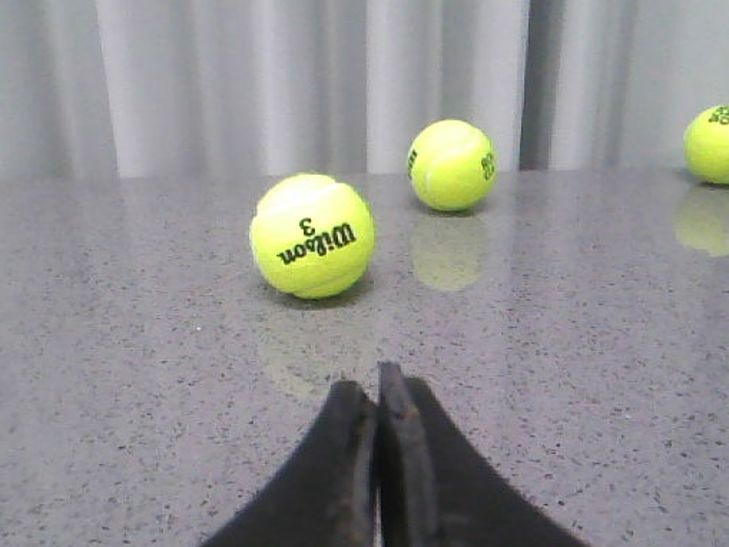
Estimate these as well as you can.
> Depth to the point at (520, 115), please.
A: 611.8 cm
B: 139.0 cm
C: 291.7 cm
D: 66.3 cm
D
> Estimate the depth separation of the point at (195, 368) relative to the point at (576, 444).
A: 4.4 cm
B: 9.1 cm
C: 6.3 cm
D: 3.0 cm
C
> Estimate depth: the point at (491, 434).
A: 27.7 cm
B: 5.3 cm
C: 9.2 cm
D: 16.0 cm
A
> In this picture, how far from the camera is the point at (174, 544)?
A: 15.2 cm
B: 22.8 cm
B
> what depth is the point at (713, 342) at
A: 34.2 cm
B: 144.9 cm
C: 70.4 cm
A
> What is the depth value of the point at (418, 145)?
A: 30.7 cm
B: 10.2 cm
C: 53.3 cm
D: 17.7 cm
C
> Now find how far the point at (576, 444) is from the point at (520, 115).
A: 45.3 cm
B: 23.8 cm
C: 164.0 cm
D: 86.2 cm
A
